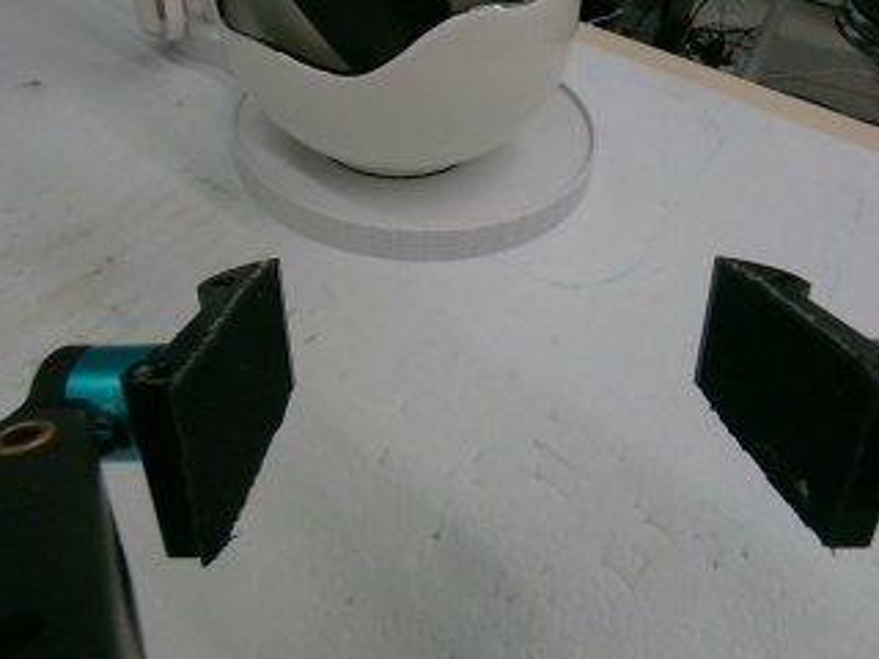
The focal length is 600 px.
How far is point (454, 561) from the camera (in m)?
0.158
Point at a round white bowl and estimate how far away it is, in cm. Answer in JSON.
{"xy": [413, 116], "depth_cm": 19.5}
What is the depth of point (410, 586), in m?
0.153
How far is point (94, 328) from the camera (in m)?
0.200
